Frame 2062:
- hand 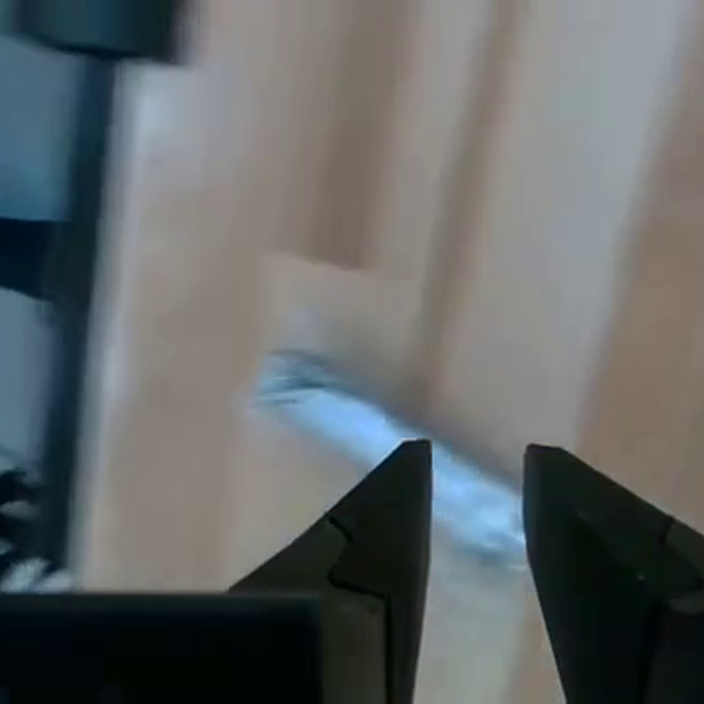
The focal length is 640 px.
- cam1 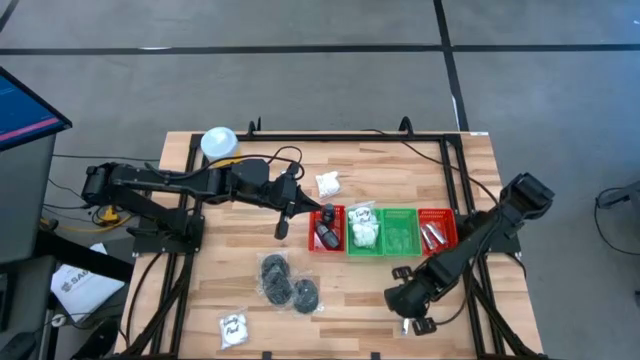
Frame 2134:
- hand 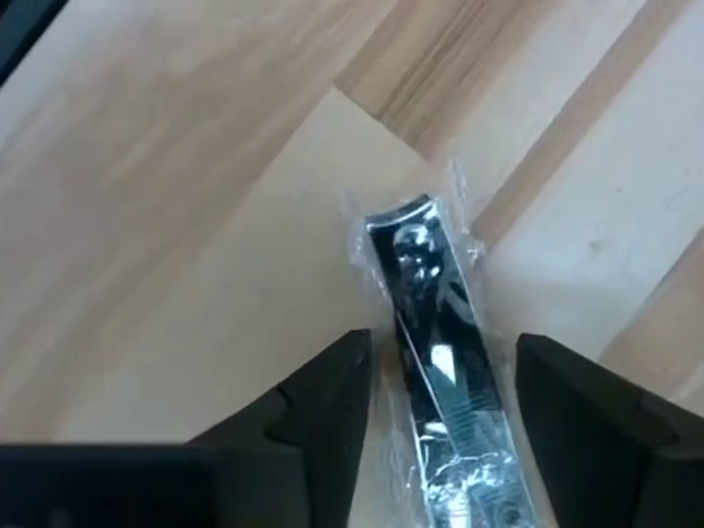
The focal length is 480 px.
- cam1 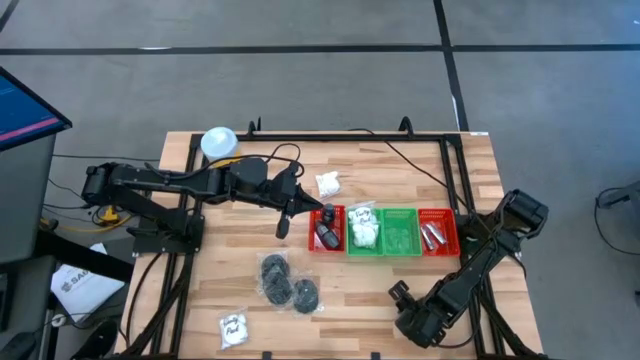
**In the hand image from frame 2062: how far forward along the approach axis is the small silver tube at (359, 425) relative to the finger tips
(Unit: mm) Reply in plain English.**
Around 54 mm forward.

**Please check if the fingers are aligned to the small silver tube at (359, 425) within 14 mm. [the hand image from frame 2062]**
No.

